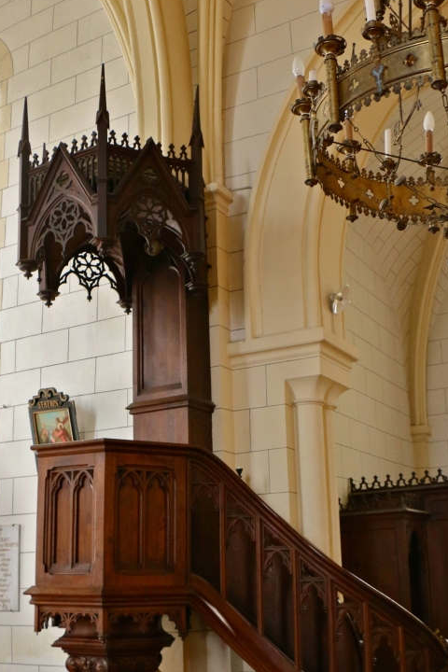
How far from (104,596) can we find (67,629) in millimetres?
344

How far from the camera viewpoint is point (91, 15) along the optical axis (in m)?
7.86

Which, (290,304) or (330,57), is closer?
(330,57)

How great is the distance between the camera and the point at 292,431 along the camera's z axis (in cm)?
612

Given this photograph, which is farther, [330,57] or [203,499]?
[203,499]

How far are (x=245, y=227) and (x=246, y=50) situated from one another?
5.02 feet

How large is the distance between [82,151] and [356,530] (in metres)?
3.97

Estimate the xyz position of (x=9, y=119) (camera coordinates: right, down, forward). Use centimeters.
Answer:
(-204, -206, 820)

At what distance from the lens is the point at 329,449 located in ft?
20.2

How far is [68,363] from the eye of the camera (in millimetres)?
6961

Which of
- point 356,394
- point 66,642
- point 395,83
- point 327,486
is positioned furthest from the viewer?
point 356,394

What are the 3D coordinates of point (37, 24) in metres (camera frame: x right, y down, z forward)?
(-1.77, -2.96, 8.27)

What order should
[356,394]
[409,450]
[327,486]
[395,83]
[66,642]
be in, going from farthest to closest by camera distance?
[409,450], [356,394], [327,486], [66,642], [395,83]

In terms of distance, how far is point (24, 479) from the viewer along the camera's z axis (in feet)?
22.8

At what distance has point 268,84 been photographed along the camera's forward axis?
6.76 metres

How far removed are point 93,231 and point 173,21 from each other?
89.3 inches

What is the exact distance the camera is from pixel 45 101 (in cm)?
794

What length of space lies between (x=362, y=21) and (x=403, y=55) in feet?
9.30

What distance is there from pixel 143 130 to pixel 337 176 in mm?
2419

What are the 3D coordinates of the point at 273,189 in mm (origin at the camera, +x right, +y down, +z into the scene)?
(375, -1094, 6447)

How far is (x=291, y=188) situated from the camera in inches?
252

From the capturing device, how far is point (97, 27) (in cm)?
776

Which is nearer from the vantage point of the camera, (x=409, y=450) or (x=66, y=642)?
(x=66, y=642)
